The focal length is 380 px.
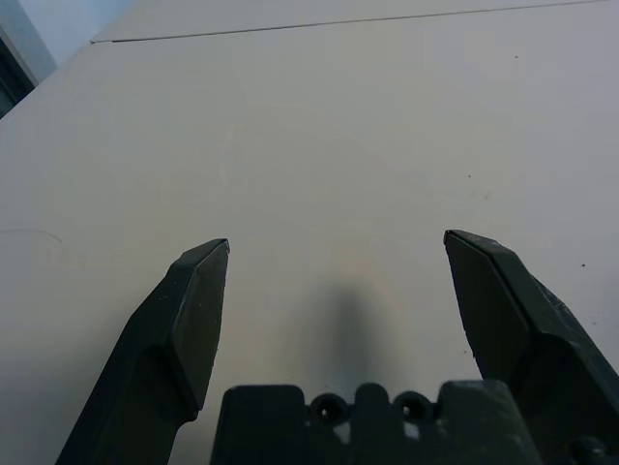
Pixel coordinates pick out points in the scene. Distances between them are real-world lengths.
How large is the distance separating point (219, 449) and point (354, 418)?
21 millimetres

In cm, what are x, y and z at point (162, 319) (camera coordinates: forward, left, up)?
(8.3, 3.2, -1.9)

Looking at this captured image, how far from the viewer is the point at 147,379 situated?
3.03 inches

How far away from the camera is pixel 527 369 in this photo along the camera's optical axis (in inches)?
3.15

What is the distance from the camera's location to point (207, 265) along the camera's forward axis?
10.7cm

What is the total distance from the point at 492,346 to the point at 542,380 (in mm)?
15

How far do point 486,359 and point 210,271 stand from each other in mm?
77

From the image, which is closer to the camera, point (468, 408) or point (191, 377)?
point (468, 408)

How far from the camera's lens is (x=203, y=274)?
0.335 ft

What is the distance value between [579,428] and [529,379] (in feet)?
0.04

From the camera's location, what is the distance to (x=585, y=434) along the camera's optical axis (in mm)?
67

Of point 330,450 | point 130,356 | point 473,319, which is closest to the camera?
point 330,450

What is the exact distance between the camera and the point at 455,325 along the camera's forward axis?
16.8 centimetres

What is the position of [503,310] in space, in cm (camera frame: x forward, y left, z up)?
(8.7, -4.5, -1.8)

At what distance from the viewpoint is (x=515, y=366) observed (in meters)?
0.08

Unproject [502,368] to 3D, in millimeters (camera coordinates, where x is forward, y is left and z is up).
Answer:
(86, -44, -31)

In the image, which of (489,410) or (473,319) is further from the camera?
(473,319)

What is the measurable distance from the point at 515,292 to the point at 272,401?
5.9 cm

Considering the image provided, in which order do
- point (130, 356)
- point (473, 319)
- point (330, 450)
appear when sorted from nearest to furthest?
point (330, 450) < point (130, 356) < point (473, 319)

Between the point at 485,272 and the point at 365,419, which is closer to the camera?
the point at 365,419

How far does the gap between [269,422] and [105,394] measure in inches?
1.26

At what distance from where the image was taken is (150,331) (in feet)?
0.26

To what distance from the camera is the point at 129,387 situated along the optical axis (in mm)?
70
